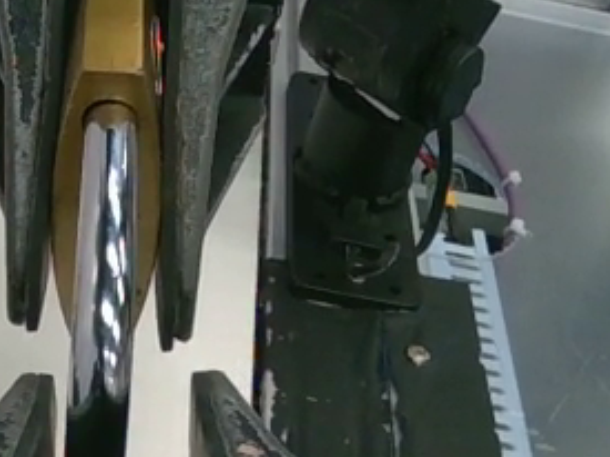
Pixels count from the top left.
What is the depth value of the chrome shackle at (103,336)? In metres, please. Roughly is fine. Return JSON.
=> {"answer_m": 0.11}
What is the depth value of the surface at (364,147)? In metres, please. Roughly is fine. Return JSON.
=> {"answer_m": 0.53}
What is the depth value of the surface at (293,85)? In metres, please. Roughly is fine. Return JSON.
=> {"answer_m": 0.63}
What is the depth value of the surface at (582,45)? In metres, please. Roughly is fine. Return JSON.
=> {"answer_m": 0.79}
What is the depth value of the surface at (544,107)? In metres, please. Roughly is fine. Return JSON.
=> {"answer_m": 0.71}
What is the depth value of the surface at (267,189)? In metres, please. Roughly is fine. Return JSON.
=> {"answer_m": 0.56}
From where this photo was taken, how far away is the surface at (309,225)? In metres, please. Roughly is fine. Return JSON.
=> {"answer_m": 0.53}
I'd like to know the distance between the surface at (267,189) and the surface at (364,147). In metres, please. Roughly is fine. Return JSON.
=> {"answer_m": 0.07}
